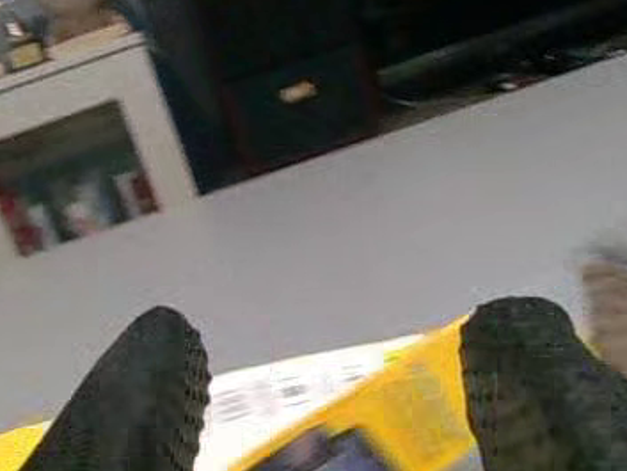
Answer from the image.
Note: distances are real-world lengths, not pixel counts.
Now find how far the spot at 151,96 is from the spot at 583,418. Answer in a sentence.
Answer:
Measured point to point, the spot at 583,418 and the spot at 151,96 are 108.1 centimetres apart.
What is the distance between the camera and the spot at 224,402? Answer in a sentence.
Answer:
From the viewpoint of this photo, the spot at 224,402 is 26.5 centimetres away.
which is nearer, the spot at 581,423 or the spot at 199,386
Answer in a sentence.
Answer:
Of the spot at 581,423 and the spot at 199,386, the shallower in depth is the spot at 581,423.
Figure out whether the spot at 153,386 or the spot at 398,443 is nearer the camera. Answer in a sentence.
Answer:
Out of the spot at 398,443 and the spot at 153,386, closest to the camera is the spot at 153,386.
